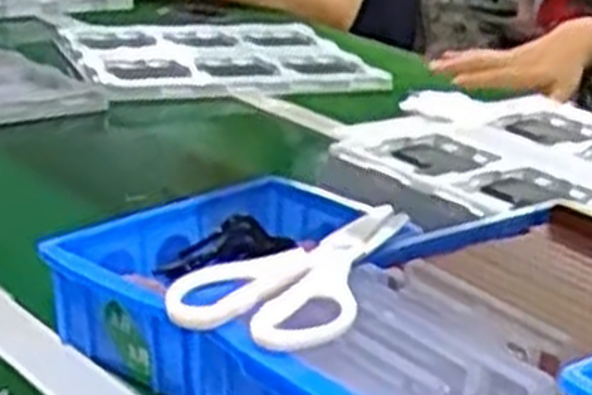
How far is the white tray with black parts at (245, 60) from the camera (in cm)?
136.6
